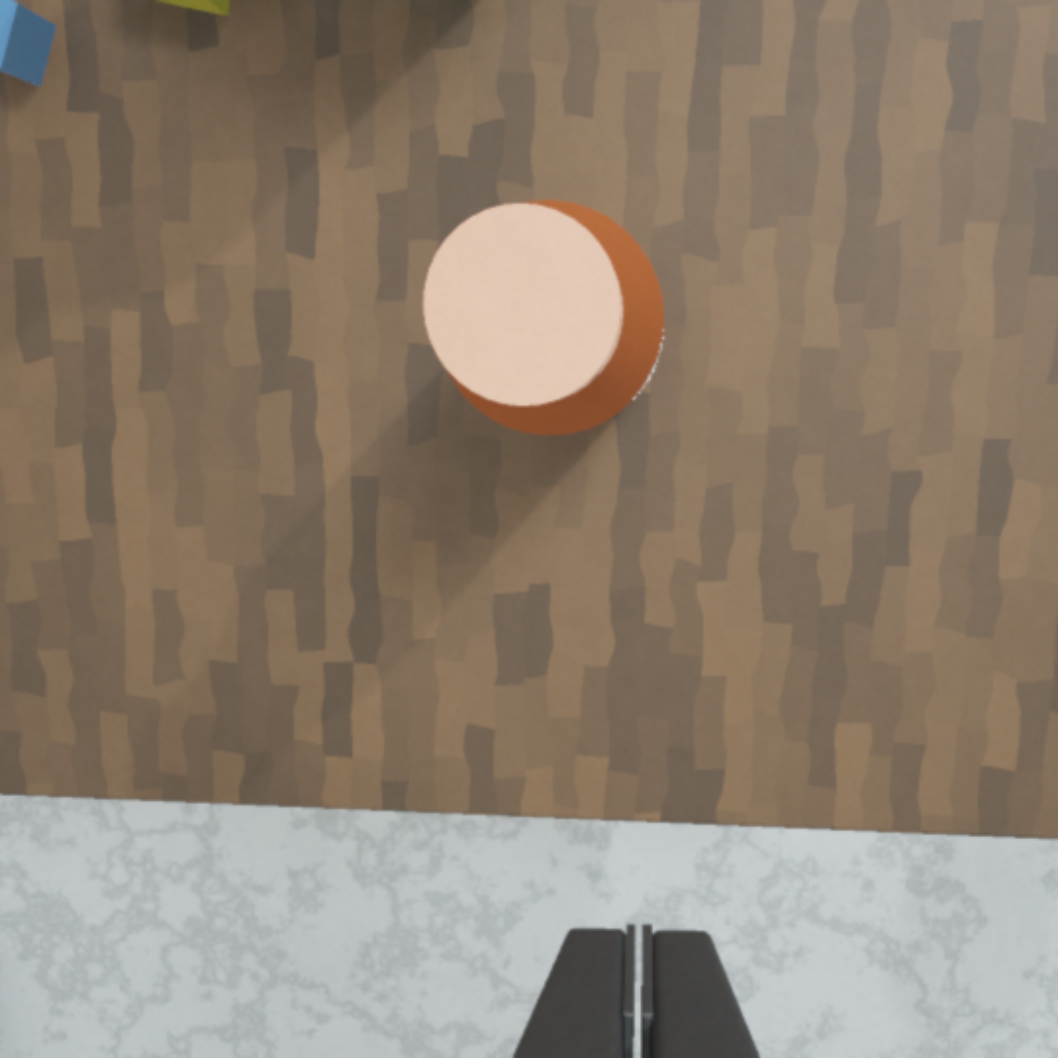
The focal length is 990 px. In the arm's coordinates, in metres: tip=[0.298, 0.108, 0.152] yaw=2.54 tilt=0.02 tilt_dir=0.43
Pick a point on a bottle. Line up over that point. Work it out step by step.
Bottle: pixel (545, 316)
Spot straight below the gripper: (648, 605)
Gap right in the picture ~ -0.016 m
Gap up in the picture ~ 0.075 m
Picture right, in the arm's axes = (cos(yaw), sin(yaw)) = (cos(2.54), sin(2.54)) = (-0.824, 0.566)
Picture up, in the arm's axes = (-sin(yaw), cos(yaw)) = (-0.566, -0.824)
Move = gap right * picture right + gap up * picture up = -0.016 * (-0.824, 0.566) + 0.075 * (-0.566, -0.824) = (-0.029, -0.071) m
Target = tip + move = (0.298, 0.108) + (-0.029, -0.071) = (0.269, 0.037) m
Distance to move = sqrt((-0.029)**2 + (-0.071)**2) = 0.077 m
Lined up before moving (within 0.02 m)? 0.077 >= 0.02, so no
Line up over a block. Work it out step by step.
Block: pixel (0, 36)
Spot straight below the gripper: (648, 605)
Gap right in the picture ~ -0.168 m
Gap up in the picture ~ 0.150 m
Picture right, in the arm's axes = (cos(yaw), sin(yaw)) = (cos(2.54), sin(2.54)) = (-0.824, 0.566)
Picture up, in the arm's axes = (-sin(yaw), cos(yaw)) = (-0.566, -0.824)
Move = gap right * picture right + gap up * picture up = -0.168 * (-0.824, 0.566) + 0.150 * (-0.566, -0.824) = (0.054, -0.219) m
Target = tip + move = (0.298, 0.108) + (0.054, -0.219) = (0.352, -0.111) m
Distance to move = sqrt(0.054**2 + (-0.219)**2) = 0.226 m
Lined up before moving (within 0.02 m)? 0.226 >= 0.02, so no
